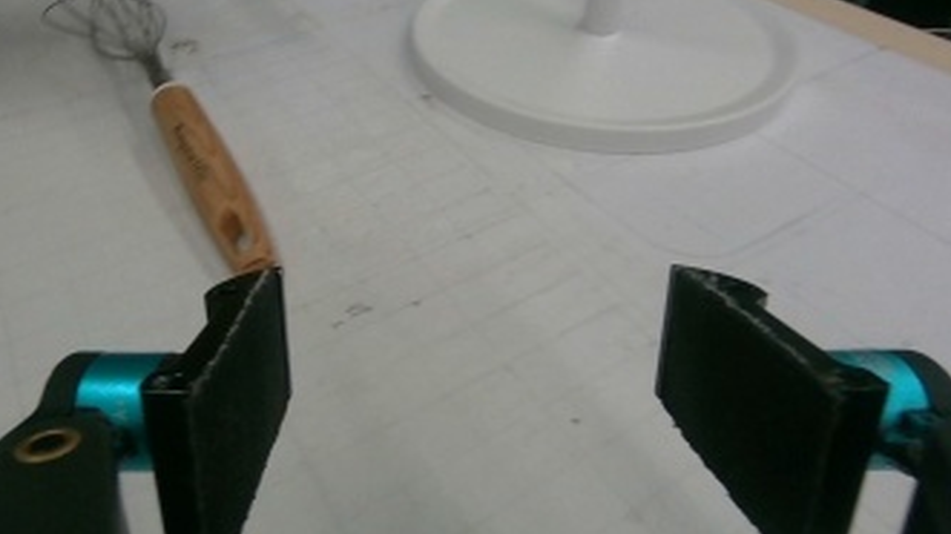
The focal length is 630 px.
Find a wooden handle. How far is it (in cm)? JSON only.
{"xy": [211, 173], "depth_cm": 24.7}
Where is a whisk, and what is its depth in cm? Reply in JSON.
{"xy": [104, 10], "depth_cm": 40.8}
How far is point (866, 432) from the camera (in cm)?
6.8
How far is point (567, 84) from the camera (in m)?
0.304
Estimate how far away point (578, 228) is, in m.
0.248
